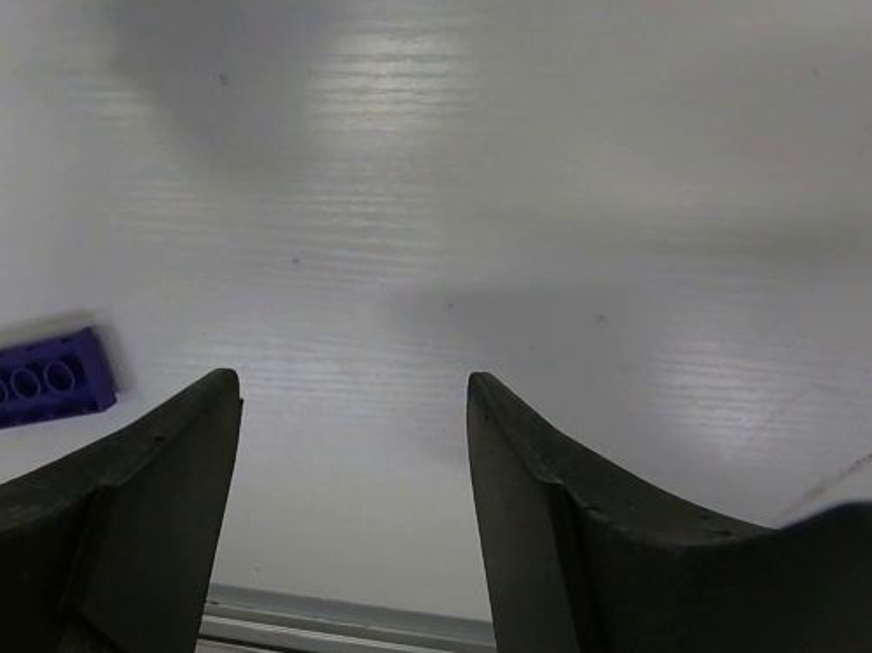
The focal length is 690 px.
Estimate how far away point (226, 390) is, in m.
0.138
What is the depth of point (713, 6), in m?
0.183
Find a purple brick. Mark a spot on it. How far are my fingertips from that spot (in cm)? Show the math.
Where the fingertips would meet: at (350, 387), depth ≈ 14.9 cm
Purple brick: at (56, 378), depth ≈ 25.9 cm
Forward = object depth − fingertip depth = 25.9 − 14.9 = 11.0 cm
Right of the fingertips ≈ -11.6 cm
Down from the fingertips ≈ 1.1 cm
Distance = √(forward² + right² + down²) = √(11.0² + (-11.6)² + 1.1²) = 16.0 cm
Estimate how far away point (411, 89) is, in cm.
20.7
